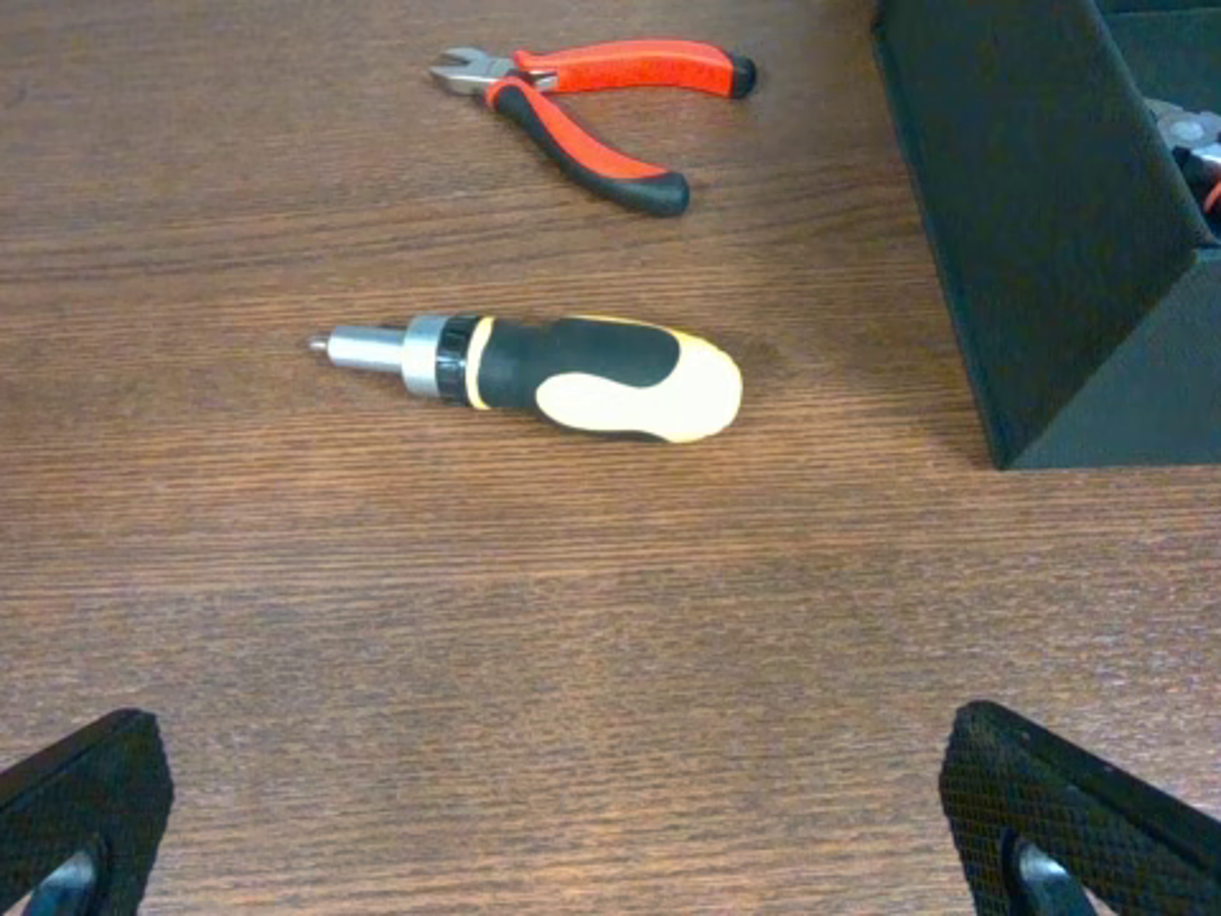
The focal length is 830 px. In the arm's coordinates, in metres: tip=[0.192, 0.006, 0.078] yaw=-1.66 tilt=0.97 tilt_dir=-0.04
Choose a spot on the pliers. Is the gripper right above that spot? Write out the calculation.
Pliers: at (619, 64)
Going straight down, the gripper lands at: (586, 831)
Error right in the image ~ 0.012 m
Error up in the image ~ 0.237 m
Image right, in the arm's axes = (cos(yaw), sin(yaw)) = (cos(-1.66), sin(-1.66)) = (-0.089, -0.996)
Image up, in the arm's axes = (-sin(yaw), cos(yaw)) = (0.996, -0.089)
Move = error right * image right + error up * image up = 0.012 * (-0.089, -0.996) + 0.237 * (0.996, -0.089) = (0.235, -0.033) m
New position = tip + move = (0.192, 0.006) + (0.235, -0.033) = (0.427, -0.027) m
Length of the move = sqrt(0.235**2 + (-0.033)**2) = 0.237 m
Lined up (within 0.02 m)? 0.237 >= 0.02, so no
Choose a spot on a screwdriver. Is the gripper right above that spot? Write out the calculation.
Screwdriver: at (619, 377)
Going straight down, the gripper lands at: (586, 831)
Error right in the image ~ 0.009 m
Error up in the image ~ 0.096 m
Image right, in the arm's axes = (cos(yaw), sin(yaw)) = (cos(-1.66), sin(-1.66)) = (-0.089, -0.996)
Image up, in the arm's axes = (-sin(yaw), cos(yaw)) = (0.996, -0.089)
Move = error right * image right + error up * image up = 0.009 * (-0.089, -0.996) + 0.096 * (0.996, -0.089) = (0.095, -0.018) m
New position = tip + move = (0.192, 0.006) + (0.095, -0.018) = (0.287, -0.012) m
Length of the move = sqrt(0.095**2 + (-0.018)**2) = 0.097 m
Lined up (within 0.02 m)? 0.097 >= 0.02, so no
